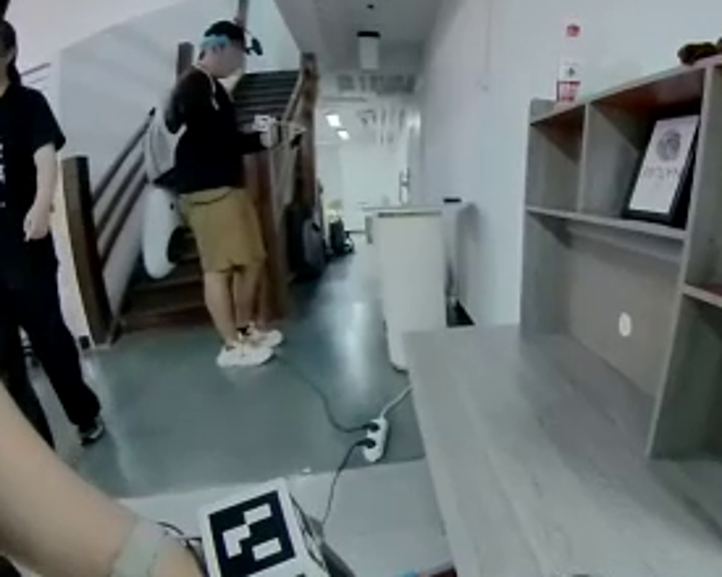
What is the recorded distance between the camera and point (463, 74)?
2.372 m

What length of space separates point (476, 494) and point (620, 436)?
27.8cm

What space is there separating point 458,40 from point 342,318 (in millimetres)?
2029

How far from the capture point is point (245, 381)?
7.361 feet

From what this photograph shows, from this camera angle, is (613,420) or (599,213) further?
(599,213)

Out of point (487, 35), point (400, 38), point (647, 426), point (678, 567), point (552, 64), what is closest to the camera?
point (678, 567)

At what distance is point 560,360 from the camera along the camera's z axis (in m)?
0.835

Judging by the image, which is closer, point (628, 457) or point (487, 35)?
point (628, 457)

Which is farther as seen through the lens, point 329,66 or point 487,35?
point 329,66

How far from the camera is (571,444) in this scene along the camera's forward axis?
20.56 inches

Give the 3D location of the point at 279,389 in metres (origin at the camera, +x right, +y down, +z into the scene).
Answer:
(-0.421, 0.483, 2.079)

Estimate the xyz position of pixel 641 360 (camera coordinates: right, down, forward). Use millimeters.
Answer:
(547, 128, 645)

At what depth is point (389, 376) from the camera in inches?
77.67

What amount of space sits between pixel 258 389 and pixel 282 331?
2.740 ft

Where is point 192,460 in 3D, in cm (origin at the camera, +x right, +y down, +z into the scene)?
(-72.0, 63.9, 162.1)

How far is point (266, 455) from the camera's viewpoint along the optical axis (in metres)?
1.547

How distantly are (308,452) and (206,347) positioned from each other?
1633 mm

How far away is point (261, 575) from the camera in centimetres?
22.3

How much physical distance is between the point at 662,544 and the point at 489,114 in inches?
76.22

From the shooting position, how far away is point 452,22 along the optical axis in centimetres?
270.3

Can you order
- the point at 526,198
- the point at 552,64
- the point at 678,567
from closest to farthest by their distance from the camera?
the point at 678,567
the point at 526,198
the point at 552,64

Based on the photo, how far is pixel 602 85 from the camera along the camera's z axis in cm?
79.8

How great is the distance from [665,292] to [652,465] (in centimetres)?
33.6
